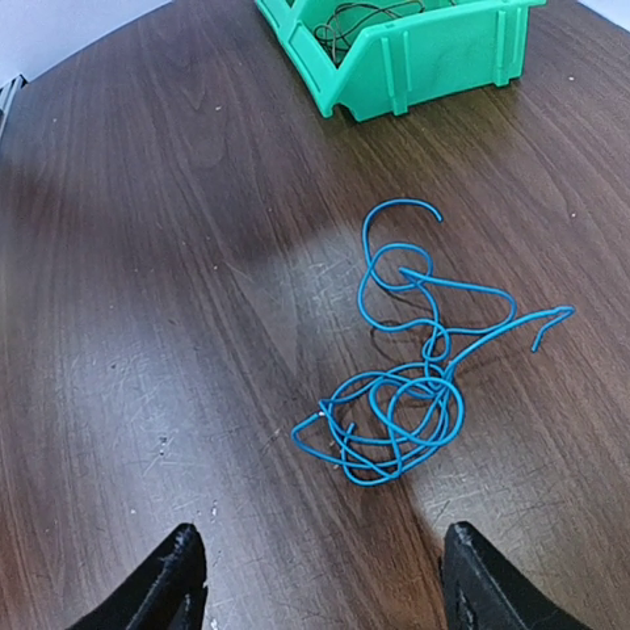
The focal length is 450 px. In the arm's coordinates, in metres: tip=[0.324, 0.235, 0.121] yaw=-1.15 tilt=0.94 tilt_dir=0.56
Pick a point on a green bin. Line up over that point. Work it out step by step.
Green bin: at (462, 45)
Spot straight below the gripper: (367, 544)
Error right in the picture: about 0.094 m
Error up in the picture: about 0.289 m
Picture right, in the arm's axes = (cos(yaw), sin(yaw)) = (cos(-1.15), sin(-1.15)) = (0.408, -0.913)
Picture up, in the arm's axes = (-sin(yaw), cos(yaw)) = (0.913, 0.408)
Move = error right * picture right + error up * picture up = 0.094 * (0.408, -0.913) + 0.289 * (0.913, 0.408) = (0.302, 0.032) m
Goal = tip + move = (0.324, 0.235) + (0.302, 0.032) = (0.626, 0.267) m
Length of the move = sqrt(0.302^2 + 0.032^2) = 0.304 m
Lined up before moving (within 0.02 m)? 0.304 >= 0.02, so no
